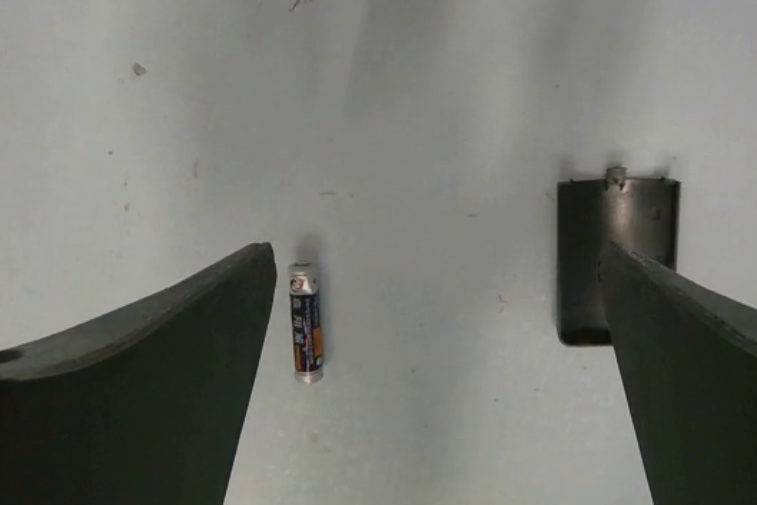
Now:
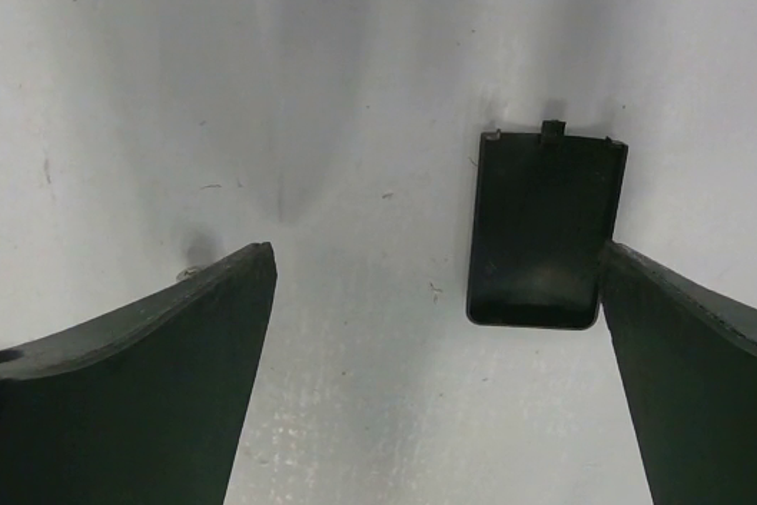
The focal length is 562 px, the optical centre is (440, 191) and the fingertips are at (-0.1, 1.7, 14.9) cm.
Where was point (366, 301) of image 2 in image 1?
[441, 306]
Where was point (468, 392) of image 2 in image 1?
[520, 401]
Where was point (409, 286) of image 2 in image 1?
[481, 297]
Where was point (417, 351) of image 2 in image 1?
[479, 356]
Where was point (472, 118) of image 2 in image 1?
[549, 166]
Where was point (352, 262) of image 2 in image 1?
[435, 271]
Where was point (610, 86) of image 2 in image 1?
[662, 140]
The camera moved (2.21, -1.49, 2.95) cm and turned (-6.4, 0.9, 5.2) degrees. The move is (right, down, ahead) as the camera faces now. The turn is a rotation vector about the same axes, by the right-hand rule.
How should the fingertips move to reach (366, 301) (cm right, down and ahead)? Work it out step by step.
Same point in image 1: (441, 306)
Lens distortion: small
Without the rotation = (441, 306) rotated by (6.4, -0.9, -5.2) degrees = (440, 242)
Disparity in x = 440 - 366 = 74 px
Pixels from centre = 440 - 440 = 0 px
Depth = (focal length * move right - pixels from centre * move ahead) / disparity = (562 * 2.21 - 0 * 2.95) / 74 = (1242.02 - 0) / 74 = 1242.02 / 74 = 16.8 cm
Right of the camera = (x - centre x) * depth / focal length = (366 - 440) * 16.8 / 562 = -2.2 cm
Down from the camera = (y - centre y) * depth / focal length = (301 - 191) * 16.8 / 562 = 3.3 cm
From the fingertips = (right, down, depth) - fingertips = (-2.2, 3.3, 16.8) - (-0.1, 1.7, 14.9) = (-2.1, 1.6, 1.9) cm
Between the fingers? no
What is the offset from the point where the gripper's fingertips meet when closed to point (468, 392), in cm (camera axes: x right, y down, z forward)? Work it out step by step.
Same point in image 1: (520, 401)
Lens distortion: small
Without the rotation = (520, 401) rotated by (6.4, -0.9, -5.2) degrees = (524, 324)
Disparity in y = 324 - 392 = -68 px
Pixels from centre = 324 - 191 = 133 px
Depth = (focal length * move down - pixels from centre * move ahead) / disparity = (562 * (-1.49) - 133 * 2.95) / (-68) = (-837.38 - 392.35) / (-68) = -1229.73 / (-68) = 18.1 cm
Right of the camera = (x - centre x) * depth / focal length = (468 - 440) * 18.1 / 562 = 0.9 cm
Down from the camera = (y - centre y) * depth / focal length = (392 - 191) * 18.1 / 562 = 6.5 cm
From the fingertips = (right, down, depth) - fingertips = (0.9, 6.5, 18.1) - (-0.1, 1.7, 14.9) = (1.0, 4.8, 3.2) cm
Between the fingers? no
